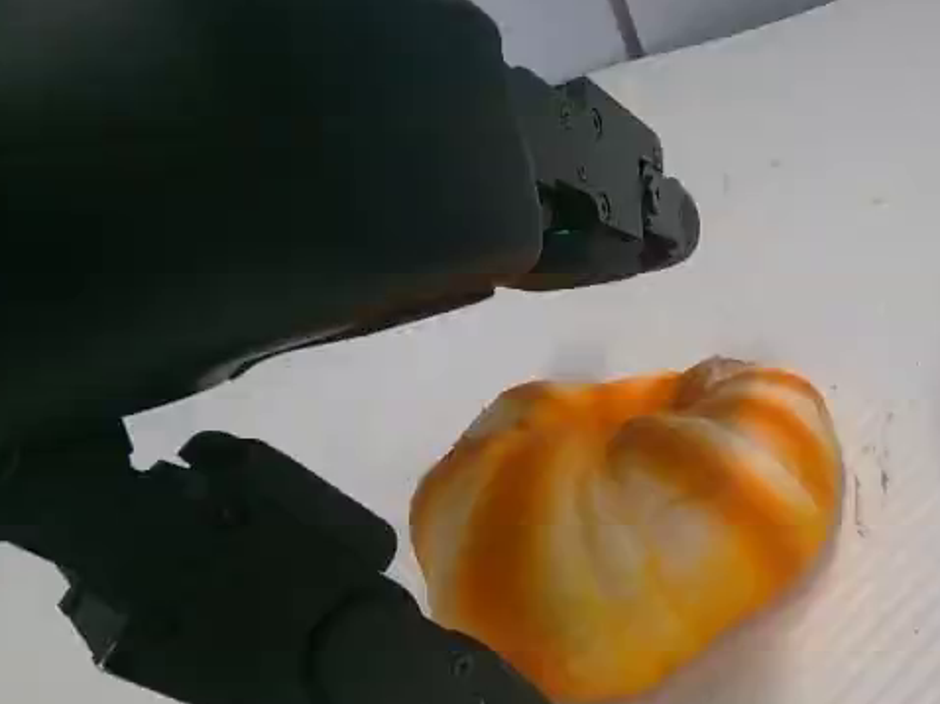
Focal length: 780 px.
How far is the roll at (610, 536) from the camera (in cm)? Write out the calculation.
Physical size ≈ 9.8 cm
Endpoints: (418, 559), (838, 510)
Size in the image = √((838 - 418)² + (559 - 510)²) = 423 px
Depth = focal length · physical size / size in the image = 780 · 9.8 / 423 = 18.1 cm
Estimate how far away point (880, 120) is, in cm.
31.2
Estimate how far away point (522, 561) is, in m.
0.16
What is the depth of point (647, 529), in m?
0.17
